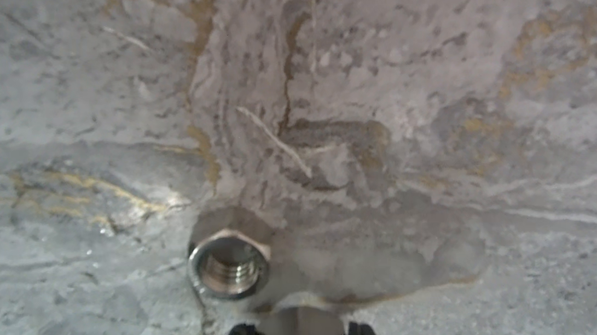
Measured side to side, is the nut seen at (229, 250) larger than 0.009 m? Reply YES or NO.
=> YES
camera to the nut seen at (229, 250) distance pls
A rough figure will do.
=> 0.09 m
